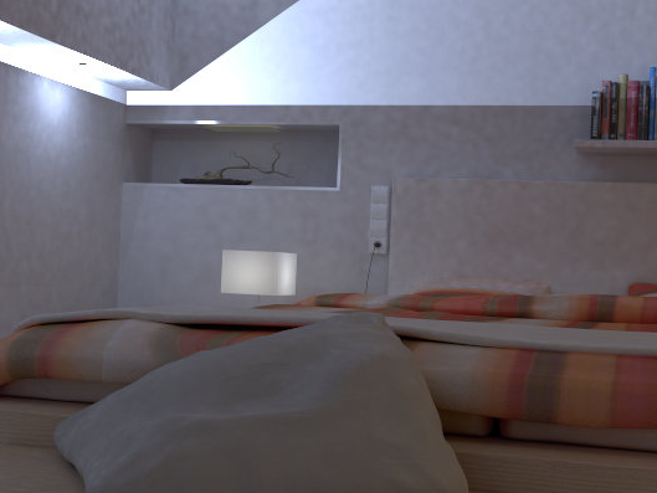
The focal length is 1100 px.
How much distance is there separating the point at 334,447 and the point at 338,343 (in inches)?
8.6

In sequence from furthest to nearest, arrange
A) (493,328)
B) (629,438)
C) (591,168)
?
(591,168)
(493,328)
(629,438)

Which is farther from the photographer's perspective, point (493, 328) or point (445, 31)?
point (445, 31)

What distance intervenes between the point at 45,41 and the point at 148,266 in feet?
4.33

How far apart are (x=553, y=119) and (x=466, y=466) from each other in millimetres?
3170

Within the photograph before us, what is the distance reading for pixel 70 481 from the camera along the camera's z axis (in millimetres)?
1459

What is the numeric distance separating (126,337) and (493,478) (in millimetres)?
658

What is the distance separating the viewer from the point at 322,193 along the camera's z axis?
15.6ft

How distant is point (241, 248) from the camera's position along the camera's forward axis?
4.85m

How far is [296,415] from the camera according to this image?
54.2 inches

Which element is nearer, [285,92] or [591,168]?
[591,168]

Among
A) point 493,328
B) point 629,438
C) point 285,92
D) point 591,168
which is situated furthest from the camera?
point 285,92

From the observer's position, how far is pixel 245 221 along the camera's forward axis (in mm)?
4852

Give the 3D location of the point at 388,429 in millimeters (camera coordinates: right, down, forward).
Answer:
(76, 234, 1410)

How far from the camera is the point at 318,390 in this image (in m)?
1.43

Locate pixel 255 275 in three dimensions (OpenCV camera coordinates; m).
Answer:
(-0.28, 0.11, 4.26)

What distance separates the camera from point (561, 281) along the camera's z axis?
4.37 meters

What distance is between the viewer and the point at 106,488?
1.27 m

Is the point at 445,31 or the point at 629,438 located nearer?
the point at 629,438

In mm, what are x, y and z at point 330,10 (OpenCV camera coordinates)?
(10, -1019, 4775)

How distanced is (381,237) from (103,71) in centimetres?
134

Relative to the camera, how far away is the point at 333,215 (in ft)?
15.6

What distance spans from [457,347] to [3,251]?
9.03ft
